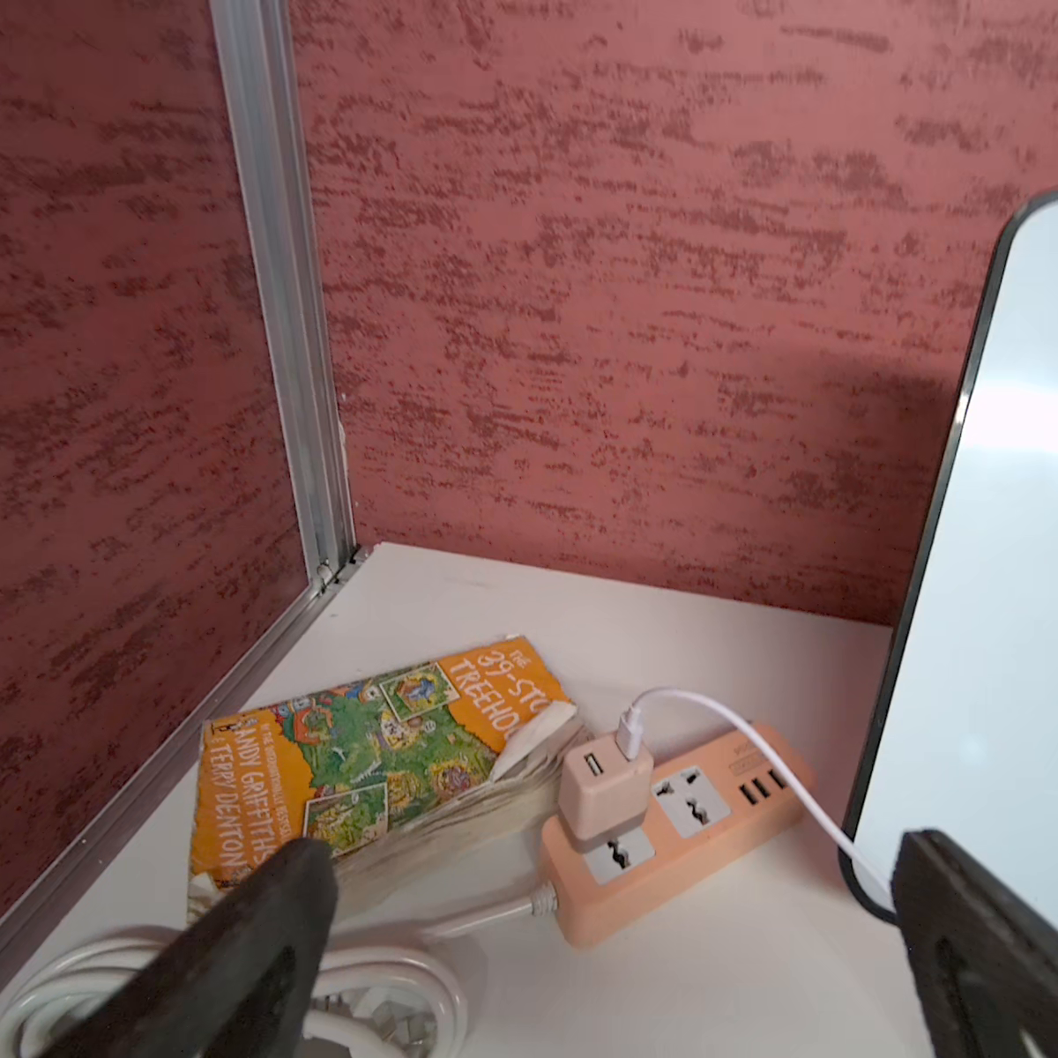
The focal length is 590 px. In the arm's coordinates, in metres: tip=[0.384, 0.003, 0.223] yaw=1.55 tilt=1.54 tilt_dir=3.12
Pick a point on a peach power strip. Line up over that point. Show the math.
Peach power strip: pixel (680, 817)
Spot straight below the gripper: below the picture
Offset right in the picture ~ 0.057 m
Offset up in the picture ~ 0.145 m
Picture right, in the arm's axes = (cos(yaw), sin(yaw)) = (cos(1.55), sin(1.55)) = (0.021, 1.000)
Picture up, in the arm's axes = (-sin(yaw), cos(yaw)) = (-1.000, 0.021)
Move = offset right * picture right + offset up * picture up = 0.057 * (0.021, 1.000) + 0.145 * (-1.000, 0.021) = (-0.144, 0.060) m
New position = tip + move = (0.384, 0.003) + (-0.144, 0.060) = (0.240, 0.063) m
Length of the move = sqrt((-0.144)**2 + 0.060**2) = 0.156 m
Already lined up (within 0.02 m)? 0.156 >= 0.02, so no
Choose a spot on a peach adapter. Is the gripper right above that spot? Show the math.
Peach adapter: pixel (605, 786)
Spot straight below the gripper: below the picture
Offset right in the picture ~ 0.012 m
Offset up in the picture ~ 0.127 m
Picture right, in the arm's axes = (cos(yaw), sin(yaw)) = (cos(1.55), sin(1.55)) = (0.021, 1.000)
Picture up, in the arm's axes = (-sin(yaw), cos(yaw)) = (-1.000, 0.021)
Move = offset right * picture right + offset up * picture up = 0.012 * (0.021, 1.000) + 0.127 * (-1.000, 0.021) = (-0.127, 0.015) m
New position = tip + move = (0.384, 0.003) + (-0.127, 0.015) = (0.257, 0.018) m
Length of the move = sqrt((-0.127)**2 + 0.015**2) = 0.128 m
Lined up (within 0.02 m)? 0.128 >= 0.02, so no
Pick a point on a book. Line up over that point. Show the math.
Book: pixel (371, 769)
Spot straight below the gripper: below the picture
Offset right in the picture ~ -0.108 m
Offset up in the picture ~ 0.160 m
Picture right, in the arm's axes = (cos(yaw), sin(yaw)) = (cos(1.55), sin(1.55)) = (0.021, 1.000)
Picture up, in the arm's axes = (-sin(yaw), cos(yaw)) = (-1.000, 0.021)
Move = offset right * picture right + offset up * picture up = -0.108 * (0.021, 1.000) + 0.160 * (-1.000, 0.021) = (-0.162, -0.105) m
New position = tip + move = (0.384, 0.003) + (-0.162, -0.105) = (0.222, -0.102) m
Length of the move = sqrt((-0.162)**2 + (-0.105)**2) = 0.193 m
Already lined up (within 0.02 m)? 0.193 >= 0.02, so no
